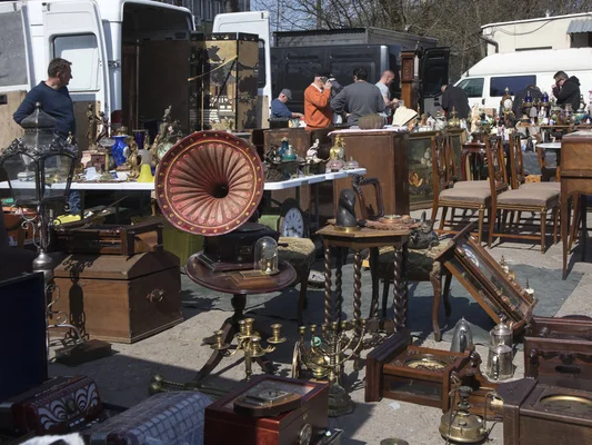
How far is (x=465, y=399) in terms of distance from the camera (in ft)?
12.7

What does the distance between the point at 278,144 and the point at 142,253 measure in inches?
94.0

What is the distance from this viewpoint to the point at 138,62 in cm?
1055

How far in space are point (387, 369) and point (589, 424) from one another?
137cm

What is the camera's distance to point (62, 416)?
314 cm

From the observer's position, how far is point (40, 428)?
9.72ft

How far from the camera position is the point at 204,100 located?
34.6 ft

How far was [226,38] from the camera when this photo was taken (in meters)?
10.3

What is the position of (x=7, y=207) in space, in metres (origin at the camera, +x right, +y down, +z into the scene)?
(-2.19, -0.11, 6.12)

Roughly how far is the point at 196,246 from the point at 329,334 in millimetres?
2845

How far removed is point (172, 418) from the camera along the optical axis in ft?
10.0

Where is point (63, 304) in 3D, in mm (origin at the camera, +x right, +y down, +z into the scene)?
(-1557, 548, 5395)

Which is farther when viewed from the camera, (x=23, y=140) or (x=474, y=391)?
(x=23, y=140)

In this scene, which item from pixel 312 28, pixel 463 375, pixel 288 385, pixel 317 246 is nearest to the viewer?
pixel 288 385

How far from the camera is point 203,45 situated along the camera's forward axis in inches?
411

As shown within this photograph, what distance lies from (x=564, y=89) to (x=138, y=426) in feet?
43.0

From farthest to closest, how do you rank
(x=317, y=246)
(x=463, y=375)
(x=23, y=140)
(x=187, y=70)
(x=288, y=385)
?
(x=187, y=70) > (x=317, y=246) > (x=23, y=140) > (x=463, y=375) > (x=288, y=385)

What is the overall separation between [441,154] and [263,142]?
2287 millimetres

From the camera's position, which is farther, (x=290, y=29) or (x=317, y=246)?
(x=290, y=29)

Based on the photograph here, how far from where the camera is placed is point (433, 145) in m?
8.39

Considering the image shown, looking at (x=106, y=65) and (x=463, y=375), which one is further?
(x=106, y=65)

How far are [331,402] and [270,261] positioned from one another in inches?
33.2

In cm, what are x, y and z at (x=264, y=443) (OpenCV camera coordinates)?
(-12, 84, 306)
